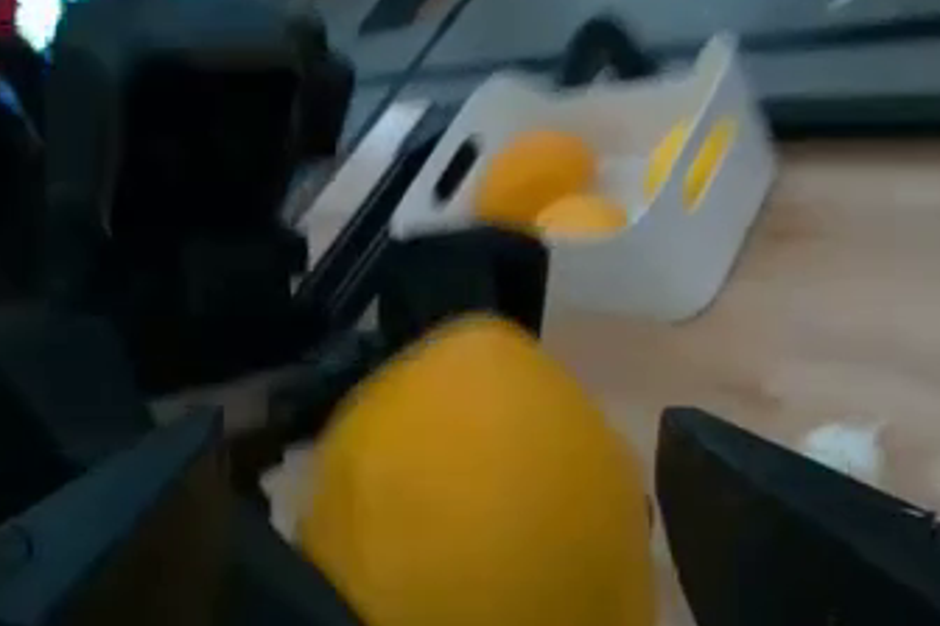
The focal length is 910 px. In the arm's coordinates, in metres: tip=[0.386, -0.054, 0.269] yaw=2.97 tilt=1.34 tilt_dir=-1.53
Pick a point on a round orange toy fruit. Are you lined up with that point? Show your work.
Round orange toy fruit: at (474, 521)
Going straight down, the gripper lands at: (554, 527)
Error right in the image ≈ -0.009 m
Error up in the image ≈ 0.001 m
Image right, in the arm's axes = (cos(yaw), sin(yaw)) = (cos(2.97), sin(2.97)) = (-0.985, 0.171)
Image up, in the arm's axes = (-sin(yaw), cos(yaw)) = (-0.171, -0.985)
Move = error right × image right + error up × image up = -0.009 × (-0.985, 0.171) + 0.001 × (-0.171, -0.985) = (0.009, -0.003) m
New position = tip + move = (0.386, -0.054) + (0.009, -0.003) = (0.395, -0.057) m
Distance to move = √(0.009² + (-0.003)²) = 0.009 m
Lined up (within 0.02 m)? 0.009 < 0.02, so yes
